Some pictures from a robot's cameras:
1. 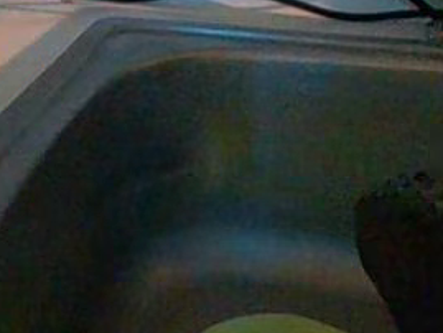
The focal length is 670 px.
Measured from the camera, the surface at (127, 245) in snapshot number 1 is forty-four centimetres away.
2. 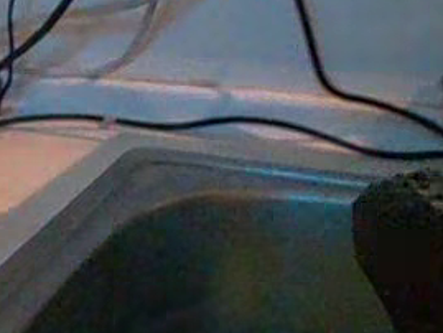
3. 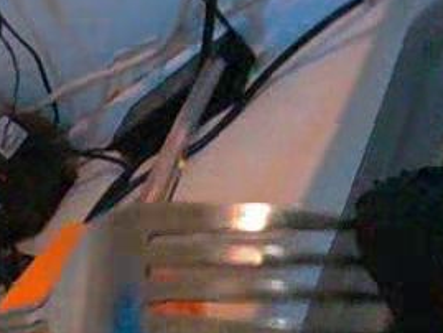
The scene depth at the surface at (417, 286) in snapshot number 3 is nine centimetres.
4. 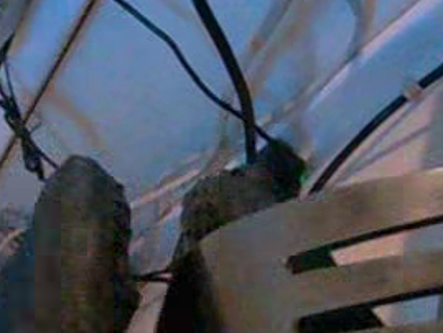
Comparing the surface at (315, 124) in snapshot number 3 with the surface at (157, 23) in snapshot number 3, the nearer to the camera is the surface at (315, 124) in snapshot number 3.
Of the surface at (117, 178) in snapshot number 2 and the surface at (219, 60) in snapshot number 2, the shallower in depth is the surface at (117, 178) in snapshot number 2.
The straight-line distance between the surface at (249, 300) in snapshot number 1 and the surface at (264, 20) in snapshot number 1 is twenty-one centimetres.
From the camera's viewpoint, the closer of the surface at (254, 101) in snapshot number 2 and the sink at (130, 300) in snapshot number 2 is the sink at (130, 300) in snapshot number 2.
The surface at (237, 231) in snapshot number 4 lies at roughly seven centimetres from the camera.
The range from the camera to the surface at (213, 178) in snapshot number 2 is forty-seven centimetres.
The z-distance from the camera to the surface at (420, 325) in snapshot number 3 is nine centimetres.
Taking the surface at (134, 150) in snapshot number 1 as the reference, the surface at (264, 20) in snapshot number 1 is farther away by nine centimetres.
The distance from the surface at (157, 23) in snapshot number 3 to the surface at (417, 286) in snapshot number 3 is forty-five centimetres.
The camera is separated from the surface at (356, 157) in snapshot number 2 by fifty-two centimetres.
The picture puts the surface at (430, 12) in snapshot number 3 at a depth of thirty-five centimetres.
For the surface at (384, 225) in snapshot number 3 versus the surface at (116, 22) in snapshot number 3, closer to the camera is the surface at (384, 225) in snapshot number 3.
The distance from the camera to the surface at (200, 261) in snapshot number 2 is forty-five centimetres.
